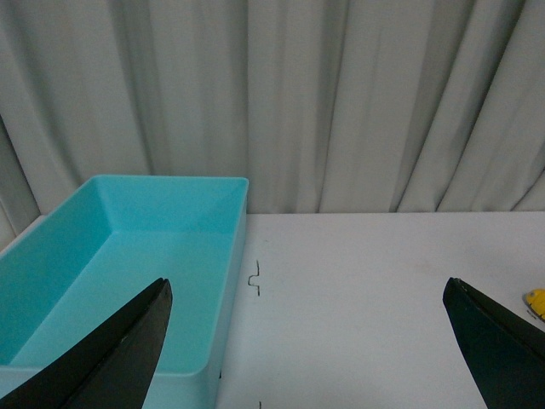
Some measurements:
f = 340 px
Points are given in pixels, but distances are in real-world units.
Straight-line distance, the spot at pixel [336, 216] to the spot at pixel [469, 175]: 22.9 centimetres.
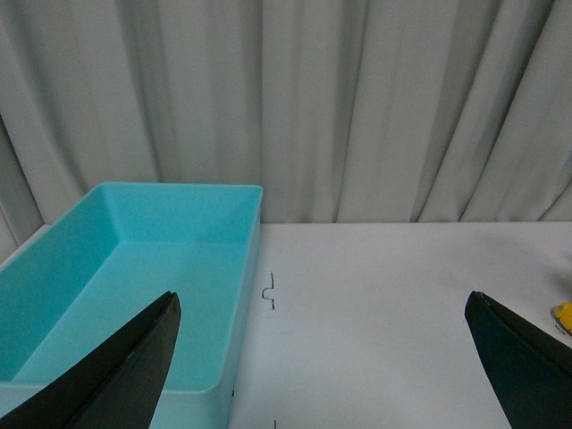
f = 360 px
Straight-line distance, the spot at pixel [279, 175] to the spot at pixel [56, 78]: 32.3 centimetres.
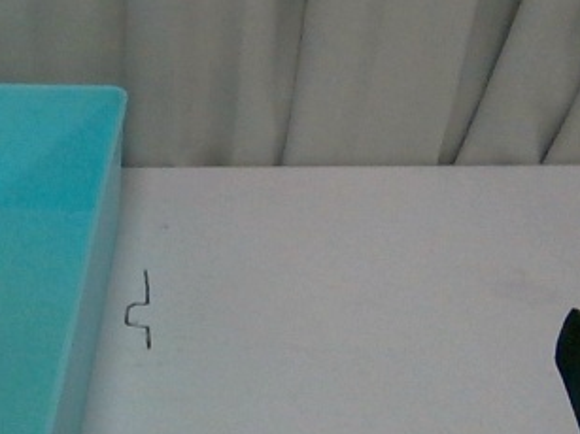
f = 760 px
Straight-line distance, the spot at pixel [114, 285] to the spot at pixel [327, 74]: 21.7 centimetres.
